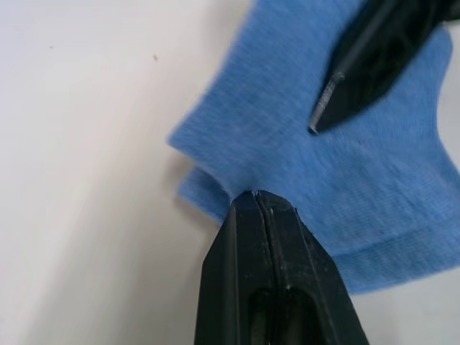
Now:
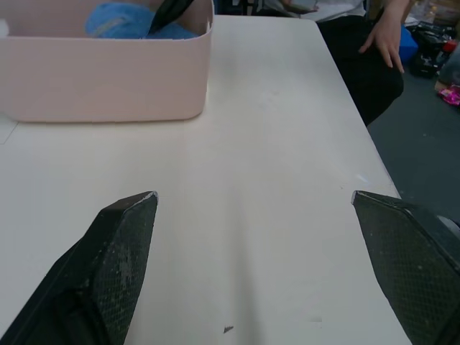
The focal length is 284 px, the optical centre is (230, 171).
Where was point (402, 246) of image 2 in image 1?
on the gripper
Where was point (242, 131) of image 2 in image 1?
out of view
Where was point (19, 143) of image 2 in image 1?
out of view
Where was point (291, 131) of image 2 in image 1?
out of view
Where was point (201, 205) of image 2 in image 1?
out of view
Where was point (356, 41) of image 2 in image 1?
out of view
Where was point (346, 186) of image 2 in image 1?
out of view
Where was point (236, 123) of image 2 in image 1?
out of view
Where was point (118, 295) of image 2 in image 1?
on the gripper
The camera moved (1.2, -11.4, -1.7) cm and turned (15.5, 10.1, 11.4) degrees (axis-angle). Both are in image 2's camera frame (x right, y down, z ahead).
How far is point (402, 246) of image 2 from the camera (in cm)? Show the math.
Match in image 1: it moves with the camera, so can't triangulate
Estimated depth ≈ 7.2 cm
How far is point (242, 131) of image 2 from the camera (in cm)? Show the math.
Match in image 1: out of view, so can't triangulate
Estimated depth ≈ 31.8 cm
